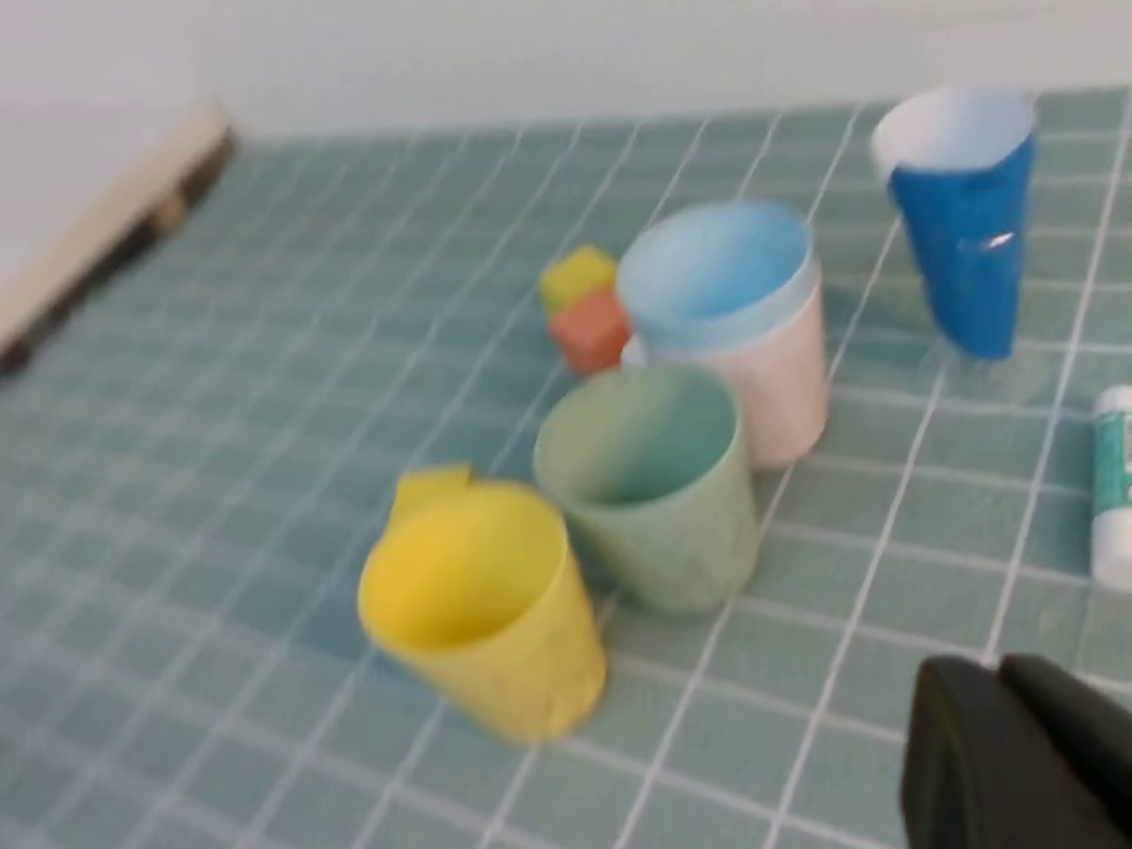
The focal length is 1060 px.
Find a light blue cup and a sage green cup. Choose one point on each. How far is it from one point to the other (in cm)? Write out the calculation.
Light blue cup: pixel (717, 275), depth ≈ 44.9 cm
Sage green cup: pixel (639, 451), depth ≈ 43.4 cm
Gap in the image plane ≈ 8.2 cm
Depth gap = 44.9 - 43.4 = 1.5 cm
Straight-line distance = √(gap in the image plane² + depth gap²) = √(8.2² + 1.5²) = 8.3 cm
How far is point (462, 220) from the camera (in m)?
0.70
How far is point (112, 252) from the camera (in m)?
0.84
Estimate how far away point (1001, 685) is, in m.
0.10
